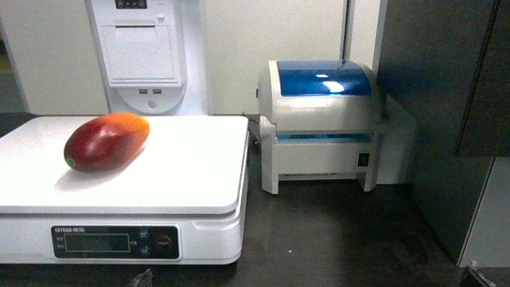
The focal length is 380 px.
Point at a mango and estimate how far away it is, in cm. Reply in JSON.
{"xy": [106, 141], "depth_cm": 40.3}
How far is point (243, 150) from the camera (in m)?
0.495
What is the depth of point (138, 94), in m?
0.650
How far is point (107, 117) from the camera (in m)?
0.430
